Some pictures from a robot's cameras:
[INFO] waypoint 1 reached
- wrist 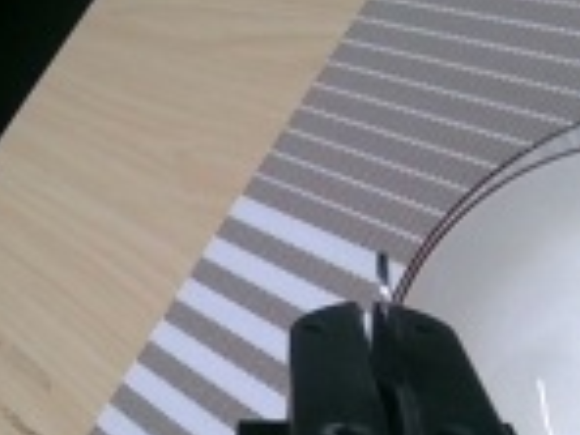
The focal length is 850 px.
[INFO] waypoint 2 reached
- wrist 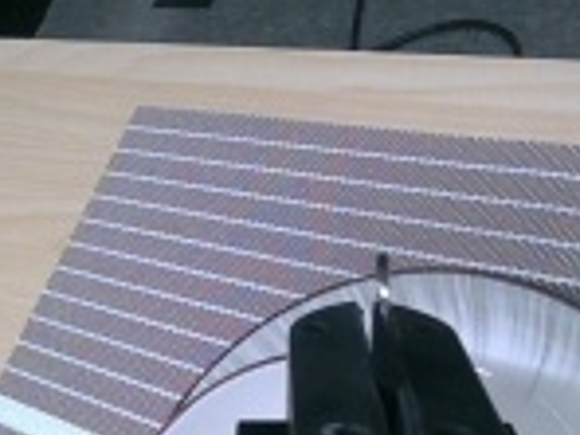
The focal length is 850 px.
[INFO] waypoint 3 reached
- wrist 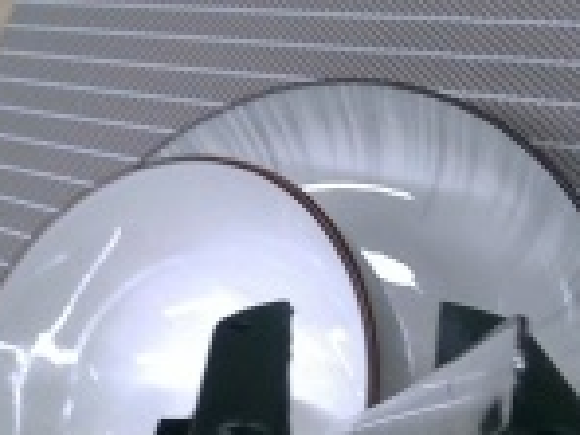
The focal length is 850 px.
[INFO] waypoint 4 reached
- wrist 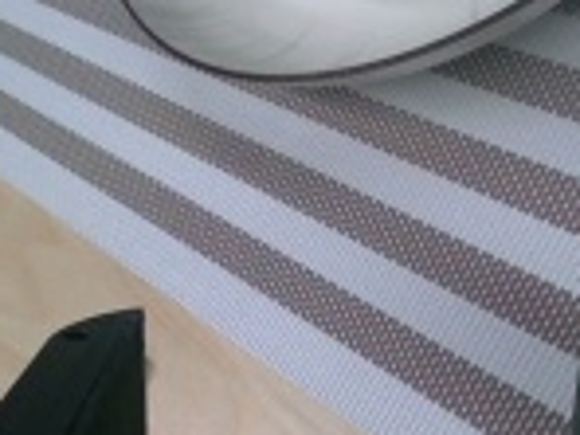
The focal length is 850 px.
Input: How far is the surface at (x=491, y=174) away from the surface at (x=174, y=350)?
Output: around 94 millimetres
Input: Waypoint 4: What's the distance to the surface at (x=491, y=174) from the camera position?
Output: around 195 millimetres
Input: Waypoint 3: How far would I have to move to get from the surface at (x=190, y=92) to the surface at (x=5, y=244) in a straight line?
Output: around 93 millimetres
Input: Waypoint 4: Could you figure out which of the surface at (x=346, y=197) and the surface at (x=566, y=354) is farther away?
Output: the surface at (x=346, y=197)
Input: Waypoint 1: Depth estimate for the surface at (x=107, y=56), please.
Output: around 514 millimetres
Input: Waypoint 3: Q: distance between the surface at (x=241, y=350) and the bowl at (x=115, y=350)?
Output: around 132 millimetres
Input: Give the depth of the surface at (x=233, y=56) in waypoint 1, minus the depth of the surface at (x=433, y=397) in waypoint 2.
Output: 366 millimetres
